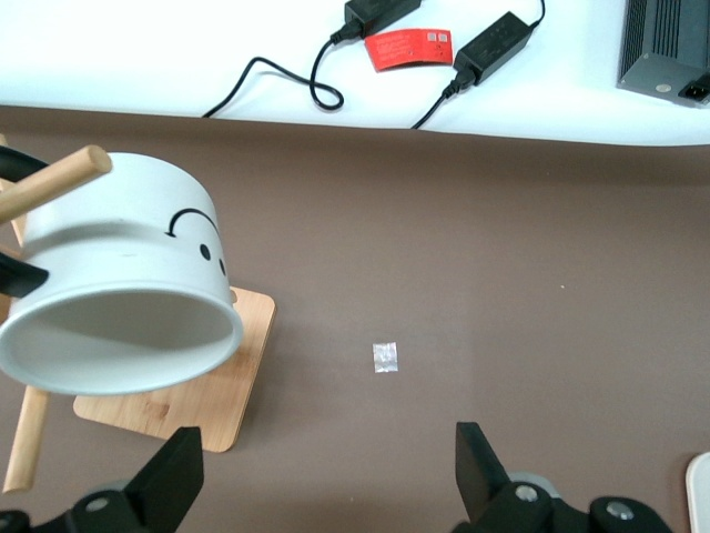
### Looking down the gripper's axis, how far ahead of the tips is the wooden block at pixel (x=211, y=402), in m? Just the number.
0.253

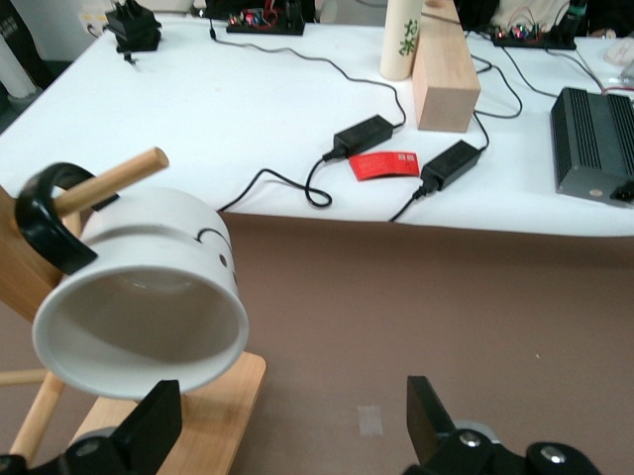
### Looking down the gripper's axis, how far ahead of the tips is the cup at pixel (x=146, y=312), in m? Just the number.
0.084

